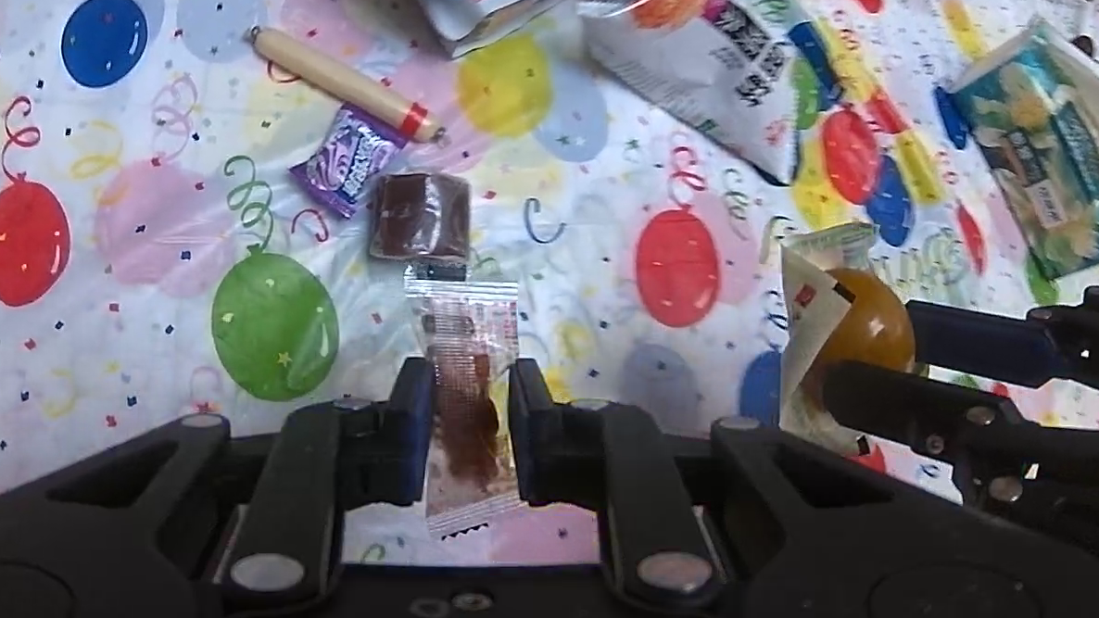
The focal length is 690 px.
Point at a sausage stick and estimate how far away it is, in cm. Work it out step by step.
Pixel: (345, 85)
Opposite edges: (250, 34), (438, 139)
Size in the image = sqrt((438 - 250)^2 + (139 - 34)^2) = 215 px
Actual size ≈ 8.7 cm
Distance from the camera = focal length * actual size / size in the image = 690 * 8.7 / 215 = 27.9 cm
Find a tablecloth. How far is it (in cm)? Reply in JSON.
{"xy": [71, 100], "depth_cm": 23.7}
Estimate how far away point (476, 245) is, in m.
0.264
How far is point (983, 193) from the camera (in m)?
0.371
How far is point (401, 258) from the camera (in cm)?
24.0
